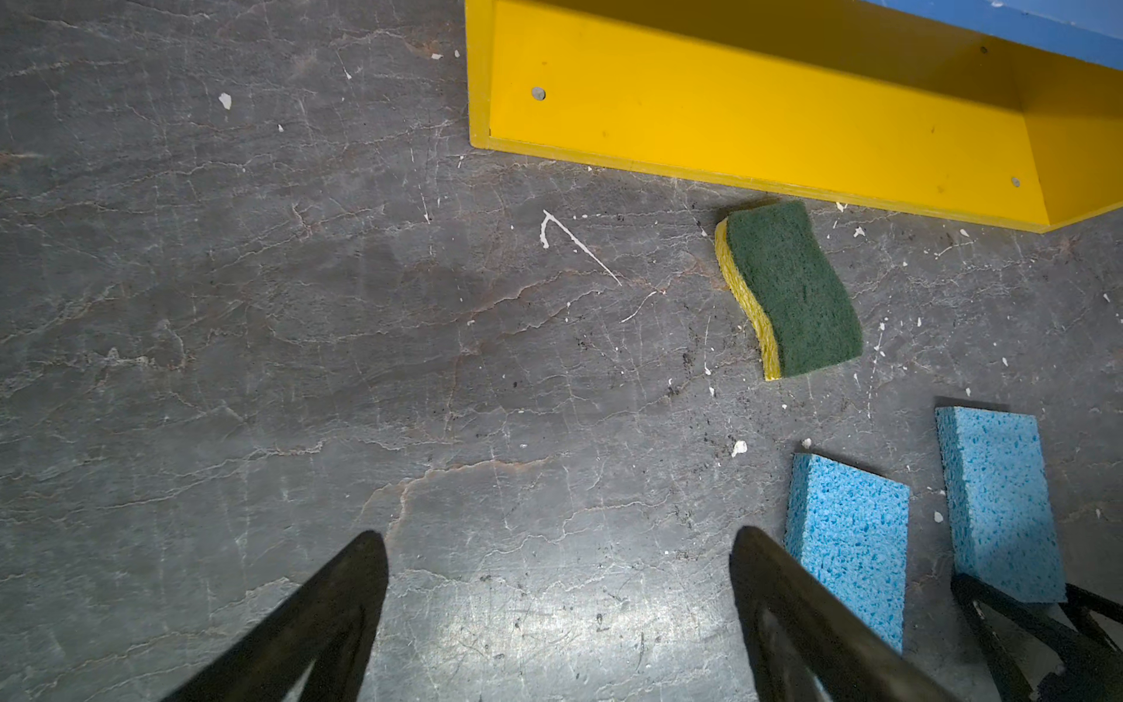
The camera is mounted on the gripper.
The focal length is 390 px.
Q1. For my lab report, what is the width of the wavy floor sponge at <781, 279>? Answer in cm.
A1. 6.7

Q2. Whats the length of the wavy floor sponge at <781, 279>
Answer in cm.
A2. 11.0

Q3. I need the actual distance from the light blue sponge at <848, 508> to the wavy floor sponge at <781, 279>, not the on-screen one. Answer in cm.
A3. 14.3

